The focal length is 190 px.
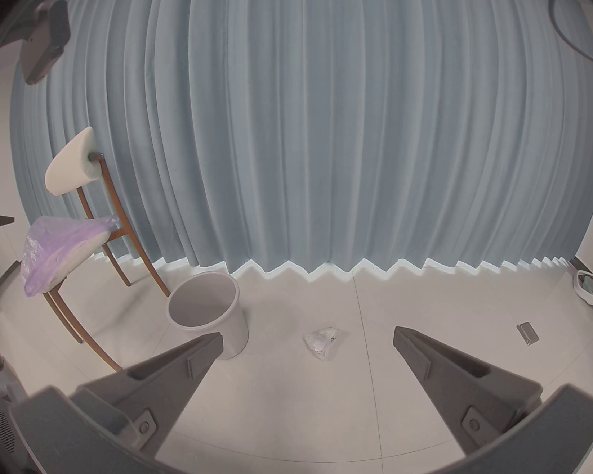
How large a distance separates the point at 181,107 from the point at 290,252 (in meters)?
0.825

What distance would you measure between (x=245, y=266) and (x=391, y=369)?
82.9 centimetres

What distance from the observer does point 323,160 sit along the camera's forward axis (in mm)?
665

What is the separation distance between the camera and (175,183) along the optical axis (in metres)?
0.723

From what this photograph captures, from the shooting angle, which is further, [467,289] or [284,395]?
[467,289]

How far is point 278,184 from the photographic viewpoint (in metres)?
0.778

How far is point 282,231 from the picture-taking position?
2.922ft

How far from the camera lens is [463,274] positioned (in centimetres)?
77.6

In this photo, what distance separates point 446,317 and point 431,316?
7.2cm

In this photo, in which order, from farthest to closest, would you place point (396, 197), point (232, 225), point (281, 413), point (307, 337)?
1. point (232, 225)
2. point (396, 197)
3. point (307, 337)
4. point (281, 413)

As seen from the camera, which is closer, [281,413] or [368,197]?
[281,413]

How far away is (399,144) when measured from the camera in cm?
59.4

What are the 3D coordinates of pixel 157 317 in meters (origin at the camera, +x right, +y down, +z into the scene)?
(-0.635, 0.359, 0.693)

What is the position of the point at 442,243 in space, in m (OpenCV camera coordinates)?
(0.733, 0.030, 0.776)

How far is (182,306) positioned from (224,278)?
0.171 metres

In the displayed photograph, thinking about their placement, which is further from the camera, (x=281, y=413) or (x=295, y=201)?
(x=295, y=201)

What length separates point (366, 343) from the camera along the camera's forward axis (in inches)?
22.40

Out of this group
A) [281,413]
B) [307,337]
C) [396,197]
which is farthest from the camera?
[396,197]

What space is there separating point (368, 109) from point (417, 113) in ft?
0.573

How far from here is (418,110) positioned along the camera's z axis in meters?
0.491

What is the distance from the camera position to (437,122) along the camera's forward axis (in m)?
0.522

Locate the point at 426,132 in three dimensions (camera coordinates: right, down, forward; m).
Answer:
(0.471, -0.388, 0.539)

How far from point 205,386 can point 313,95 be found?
1008 millimetres
